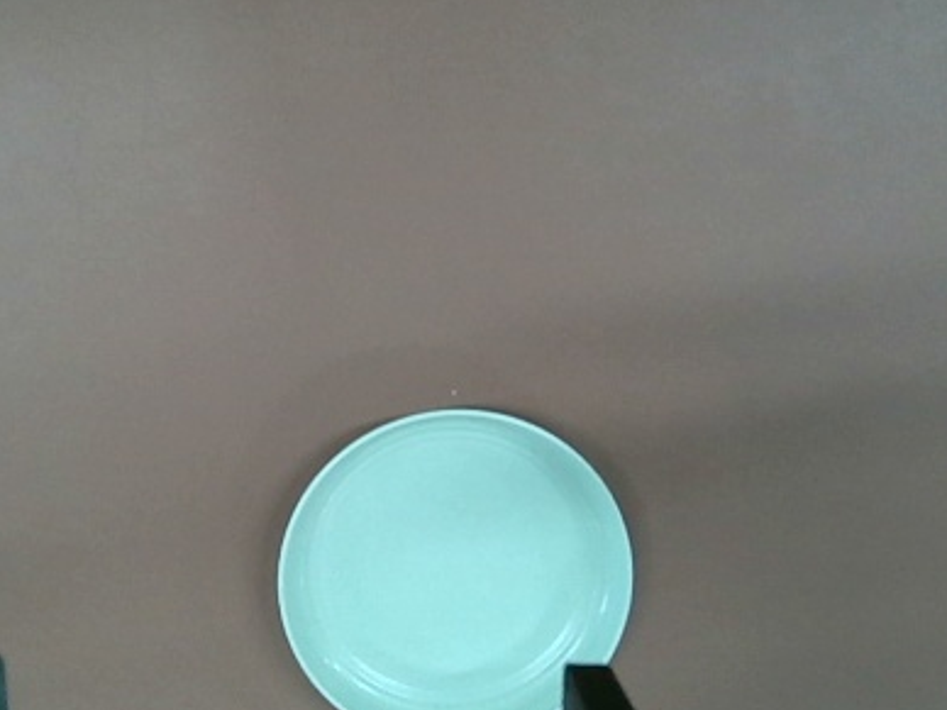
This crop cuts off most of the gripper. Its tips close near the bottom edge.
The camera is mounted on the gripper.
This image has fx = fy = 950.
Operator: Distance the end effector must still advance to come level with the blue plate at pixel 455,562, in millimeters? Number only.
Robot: 370
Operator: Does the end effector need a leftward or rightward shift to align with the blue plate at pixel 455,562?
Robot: right
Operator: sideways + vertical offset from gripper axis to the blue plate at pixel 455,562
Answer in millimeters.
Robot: right: 72, down: 112
